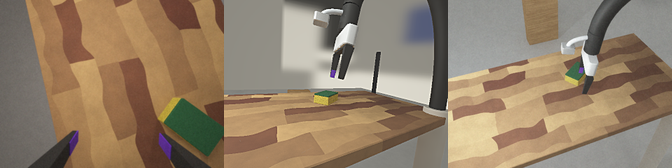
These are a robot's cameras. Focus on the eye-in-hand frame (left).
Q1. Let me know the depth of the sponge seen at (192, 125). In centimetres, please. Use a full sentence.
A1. The sponge seen at (192, 125) lies at roughly 20.6cm from the camera.

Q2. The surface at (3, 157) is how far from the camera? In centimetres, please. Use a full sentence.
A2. From the lens, the surface at (3, 157) is about 105.5cm away.

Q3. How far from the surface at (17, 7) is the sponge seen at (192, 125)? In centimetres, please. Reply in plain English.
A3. Straight-line distance, the sponge seen at (192, 125) to the surface at (17, 7): 190.3cm.

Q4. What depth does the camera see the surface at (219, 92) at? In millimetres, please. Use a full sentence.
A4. The range from the camera to the surface at (219, 92) is 246mm.

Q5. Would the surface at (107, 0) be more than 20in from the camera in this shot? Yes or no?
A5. No.

